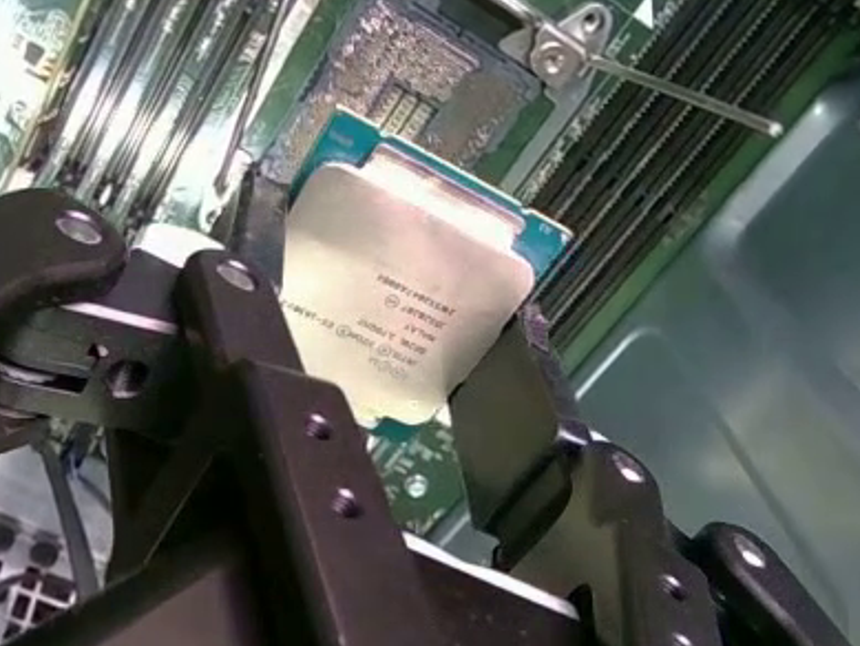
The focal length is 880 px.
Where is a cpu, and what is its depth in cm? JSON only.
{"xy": [412, 310], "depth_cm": 14.9}
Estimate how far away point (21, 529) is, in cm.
31.9
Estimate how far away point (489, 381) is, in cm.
15.0
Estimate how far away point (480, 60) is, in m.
0.22
